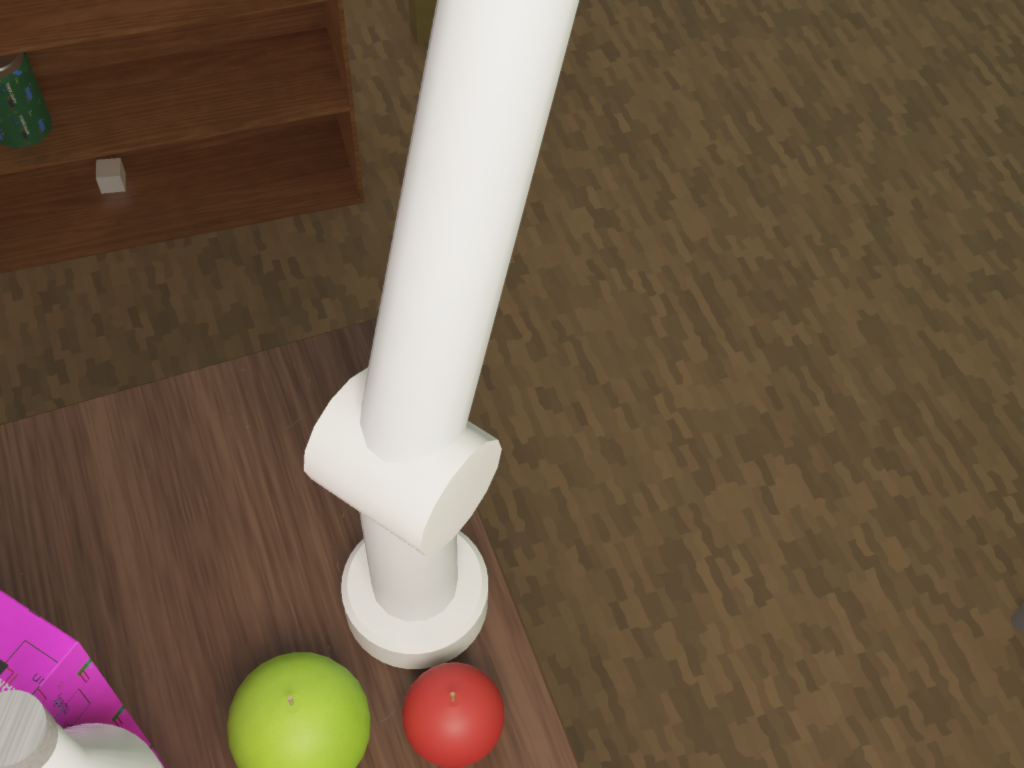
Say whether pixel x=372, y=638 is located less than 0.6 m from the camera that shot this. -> no
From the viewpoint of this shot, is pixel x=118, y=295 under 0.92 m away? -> no
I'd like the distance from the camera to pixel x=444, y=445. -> 0.66 m
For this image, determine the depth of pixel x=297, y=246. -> 1.95 m
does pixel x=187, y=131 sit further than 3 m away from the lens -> no
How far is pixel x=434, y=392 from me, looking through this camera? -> 0.62 m
